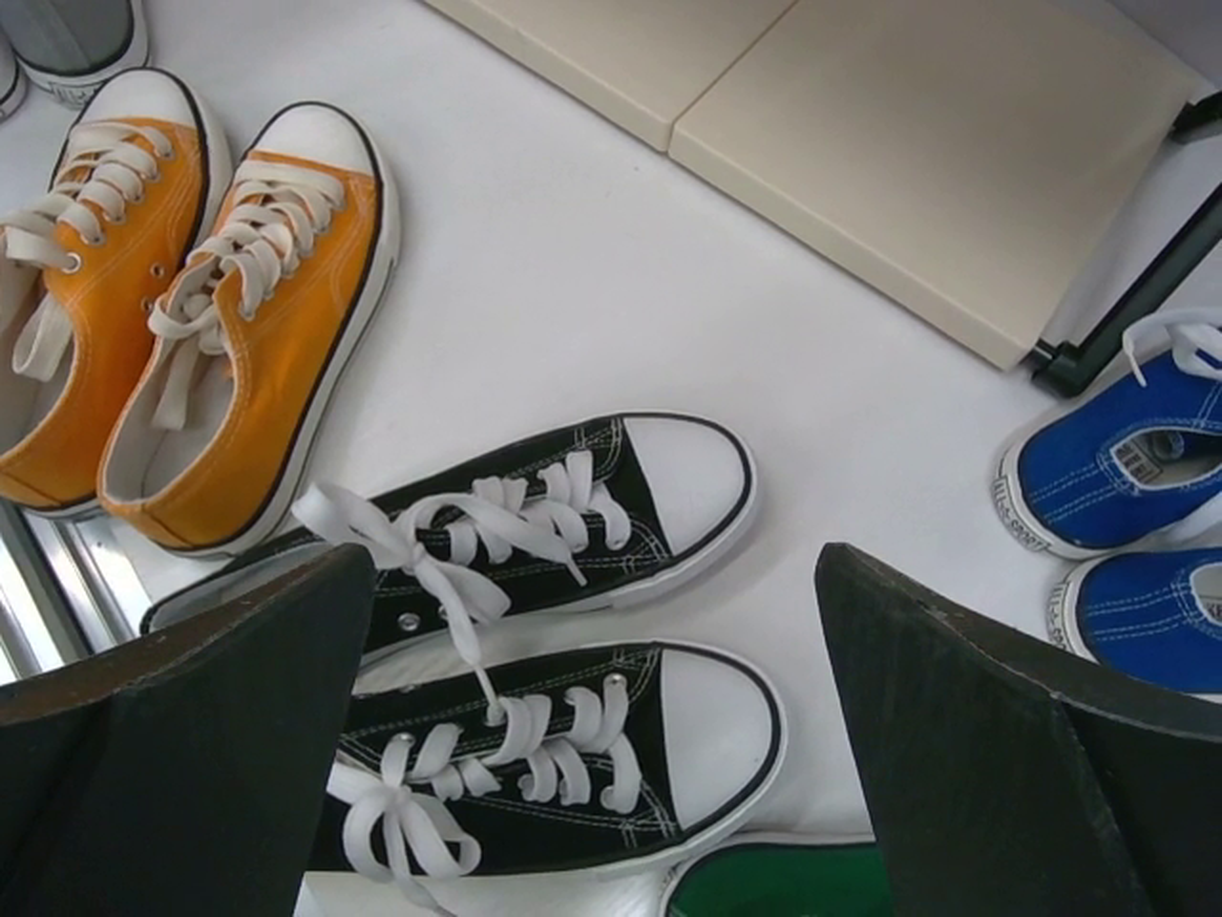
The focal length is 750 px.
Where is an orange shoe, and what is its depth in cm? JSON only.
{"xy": [264, 314], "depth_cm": 33.1}
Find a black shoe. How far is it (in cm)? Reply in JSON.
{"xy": [646, 501], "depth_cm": 31.9}
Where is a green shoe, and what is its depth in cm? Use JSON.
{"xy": [760, 874], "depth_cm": 28.1}
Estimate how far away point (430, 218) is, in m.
0.42
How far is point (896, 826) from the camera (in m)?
0.11
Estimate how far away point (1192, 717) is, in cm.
7.1
